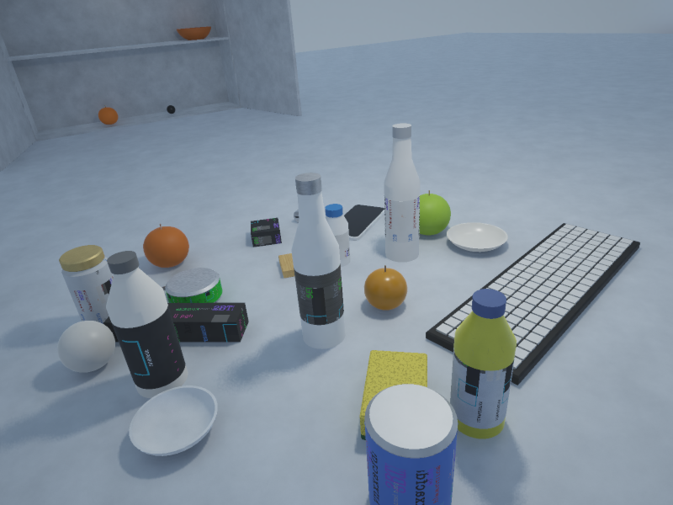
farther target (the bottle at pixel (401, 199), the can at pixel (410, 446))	the bottle
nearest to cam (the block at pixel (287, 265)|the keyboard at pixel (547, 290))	the keyboard
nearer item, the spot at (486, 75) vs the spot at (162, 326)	the spot at (162, 326)
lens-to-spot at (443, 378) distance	0.547 metres
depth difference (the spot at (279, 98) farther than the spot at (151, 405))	1.494 metres
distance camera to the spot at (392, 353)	0.540 metres
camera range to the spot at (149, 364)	0.527 metres
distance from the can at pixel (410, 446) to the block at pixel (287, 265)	0.487 metres
